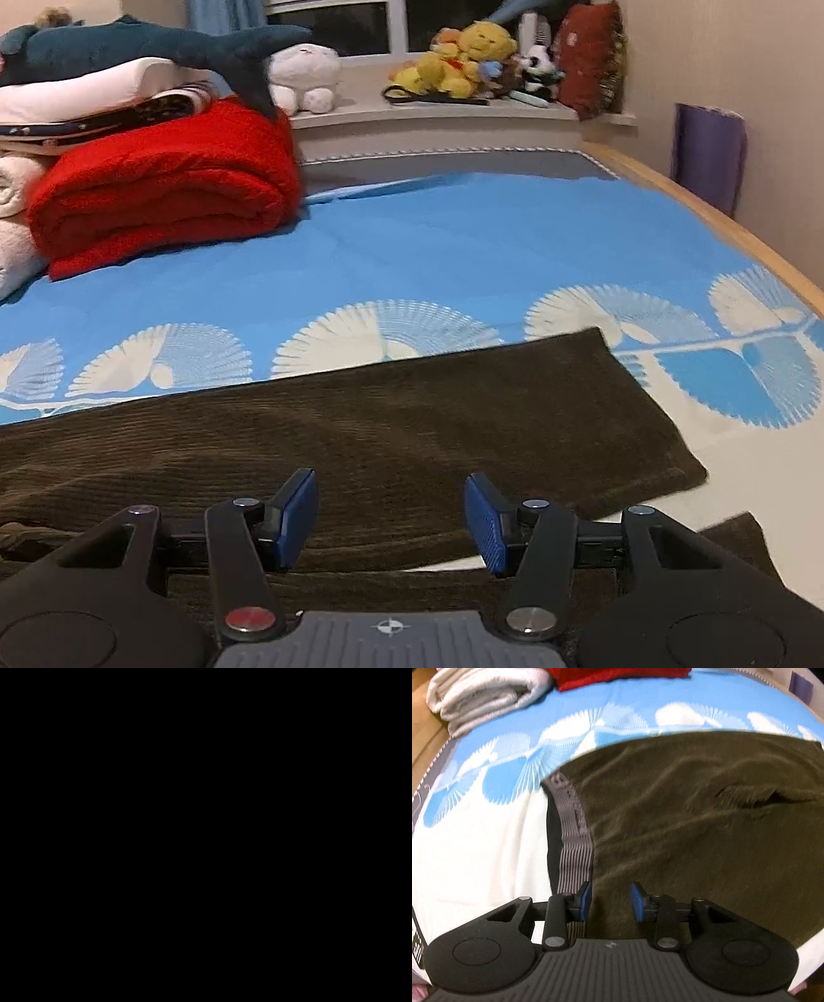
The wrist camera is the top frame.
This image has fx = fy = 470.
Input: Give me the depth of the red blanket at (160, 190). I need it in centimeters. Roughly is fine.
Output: I'd say 75 centimeters.
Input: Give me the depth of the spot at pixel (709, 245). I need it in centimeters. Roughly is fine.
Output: I'd say 73 centimeters.
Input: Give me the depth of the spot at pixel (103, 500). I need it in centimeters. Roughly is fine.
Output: I'd say 35 centimeters.
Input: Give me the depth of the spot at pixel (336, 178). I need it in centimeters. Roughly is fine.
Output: I'd say 112 centimeters.
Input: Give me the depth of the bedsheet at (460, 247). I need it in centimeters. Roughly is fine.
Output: I'd say 76 centimeters.
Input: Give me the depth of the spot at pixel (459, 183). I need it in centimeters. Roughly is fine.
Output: I'd say 104 centimeters.
